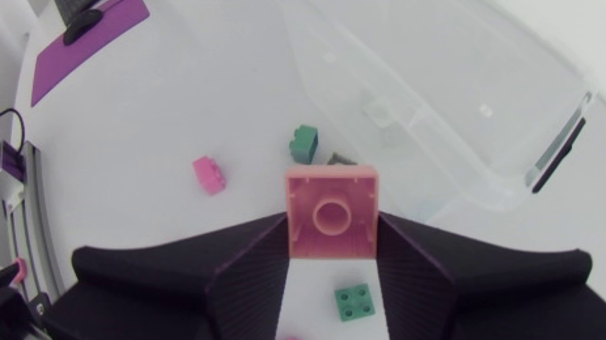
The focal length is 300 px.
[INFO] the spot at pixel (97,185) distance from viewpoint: 344 mm
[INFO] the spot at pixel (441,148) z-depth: 138 mm
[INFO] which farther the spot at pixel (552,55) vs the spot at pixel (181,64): The spot at pixel (181,64)
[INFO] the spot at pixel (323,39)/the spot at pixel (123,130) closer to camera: The spot at pixel (323,39)
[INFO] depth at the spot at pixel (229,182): 332 mm
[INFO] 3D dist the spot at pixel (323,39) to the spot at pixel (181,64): 322 mm
